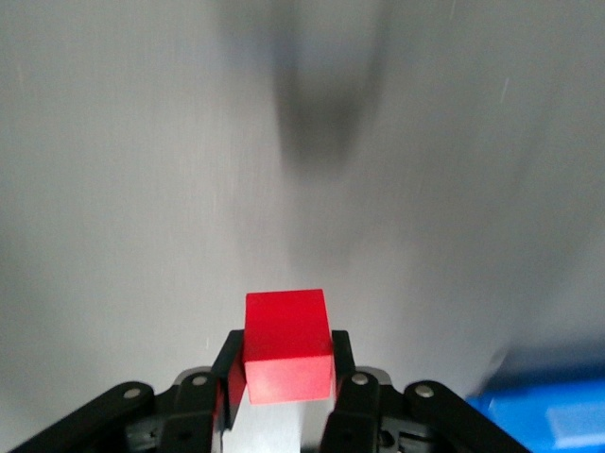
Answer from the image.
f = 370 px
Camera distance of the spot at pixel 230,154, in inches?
~8.1 in

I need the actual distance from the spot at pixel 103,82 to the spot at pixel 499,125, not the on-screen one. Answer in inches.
~8.4 in

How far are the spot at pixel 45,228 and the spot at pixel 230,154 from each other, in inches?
~5.1 in

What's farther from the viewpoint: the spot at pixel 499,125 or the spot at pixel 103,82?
the spot at pixel 499,125

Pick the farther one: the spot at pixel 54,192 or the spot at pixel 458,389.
the spot at pixel 458,389

